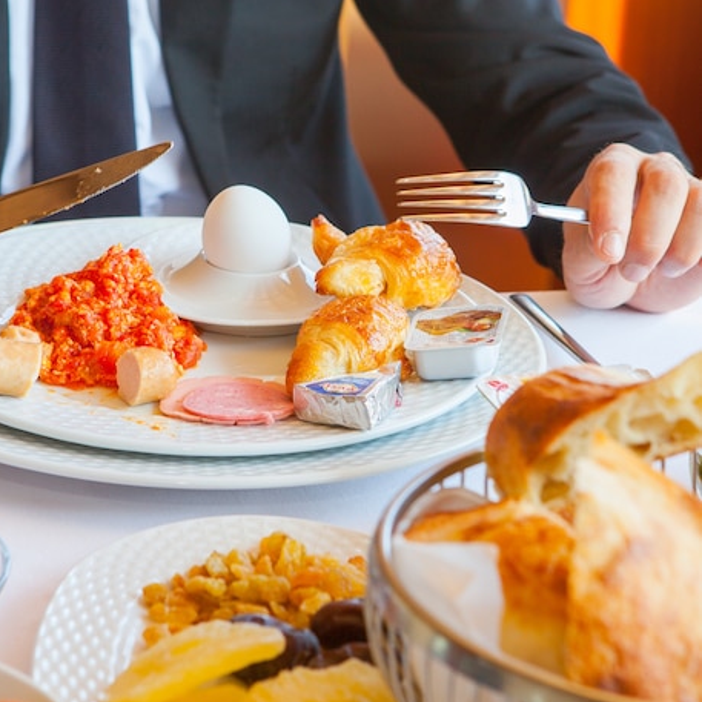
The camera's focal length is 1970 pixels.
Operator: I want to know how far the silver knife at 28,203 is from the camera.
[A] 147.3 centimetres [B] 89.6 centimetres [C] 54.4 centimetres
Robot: [B] 89.6 centimetres
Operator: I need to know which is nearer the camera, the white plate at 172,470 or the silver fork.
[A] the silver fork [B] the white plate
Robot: [B] the white plate
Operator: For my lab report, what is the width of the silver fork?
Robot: 2.6 centimetres
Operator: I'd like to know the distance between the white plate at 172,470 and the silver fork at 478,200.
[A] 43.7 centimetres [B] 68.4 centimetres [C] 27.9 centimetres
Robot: [C] 27.9 centimetres
